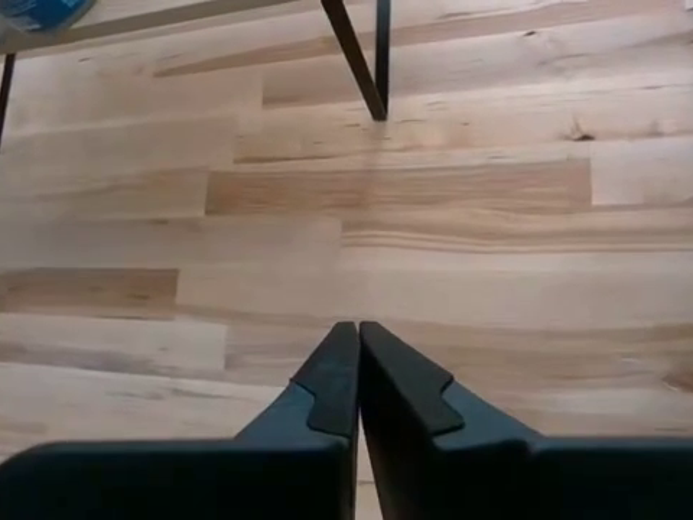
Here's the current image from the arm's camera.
pixel [572, 421] depth (from camera) ... 11.7in
pixel [415, 194] depth (from camera) ... 13.7in
pixel [555, 126] depth (from camera) ... 13.1in
pixel [519, 109] depth (from camera) ... 13.4in
pixel [370, 389] depth (from camera) ... 3.4in
pixel [207, 100] depth (from camera) ... 16.0in
point-to-point distance pixel [428, 305]–pixel [519, 109] ... 6.1in
